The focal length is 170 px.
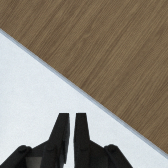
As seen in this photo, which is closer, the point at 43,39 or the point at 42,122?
the point at 42,122

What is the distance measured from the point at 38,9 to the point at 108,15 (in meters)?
0.465

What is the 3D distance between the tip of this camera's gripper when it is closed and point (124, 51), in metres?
0.970

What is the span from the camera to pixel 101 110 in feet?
0.507

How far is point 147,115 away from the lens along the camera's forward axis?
1.013 m

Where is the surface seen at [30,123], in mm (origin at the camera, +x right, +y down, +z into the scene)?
(-52, 38, 160)

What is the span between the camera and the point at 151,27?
1.027 m

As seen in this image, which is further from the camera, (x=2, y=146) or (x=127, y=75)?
(x=127, y=75)

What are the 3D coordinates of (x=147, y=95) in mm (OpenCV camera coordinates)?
(389, 69, 1017)

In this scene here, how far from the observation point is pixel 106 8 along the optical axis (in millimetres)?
1055

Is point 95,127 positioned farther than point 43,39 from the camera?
No

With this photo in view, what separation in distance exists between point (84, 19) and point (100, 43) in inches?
7.27

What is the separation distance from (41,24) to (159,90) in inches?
34.06

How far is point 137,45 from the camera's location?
1031 mm

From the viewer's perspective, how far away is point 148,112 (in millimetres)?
1014

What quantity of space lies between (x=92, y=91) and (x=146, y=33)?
492mm

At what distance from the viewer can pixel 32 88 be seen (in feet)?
0.527

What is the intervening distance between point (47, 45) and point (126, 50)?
0.510 metres

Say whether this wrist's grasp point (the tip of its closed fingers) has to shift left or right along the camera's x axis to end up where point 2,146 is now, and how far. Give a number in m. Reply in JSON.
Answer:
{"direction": "left", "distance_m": 0.070}

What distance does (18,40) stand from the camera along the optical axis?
109.8cm

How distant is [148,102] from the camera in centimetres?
101.5

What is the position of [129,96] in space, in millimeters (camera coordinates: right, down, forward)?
(282, 75, 1026)

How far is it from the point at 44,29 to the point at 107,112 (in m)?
1.047

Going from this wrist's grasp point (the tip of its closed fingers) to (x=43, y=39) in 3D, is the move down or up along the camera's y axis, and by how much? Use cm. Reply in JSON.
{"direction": "up", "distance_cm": 32.1}

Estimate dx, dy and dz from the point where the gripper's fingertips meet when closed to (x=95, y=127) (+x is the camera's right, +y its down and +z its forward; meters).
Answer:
(0.020, 0.009, 0.021)
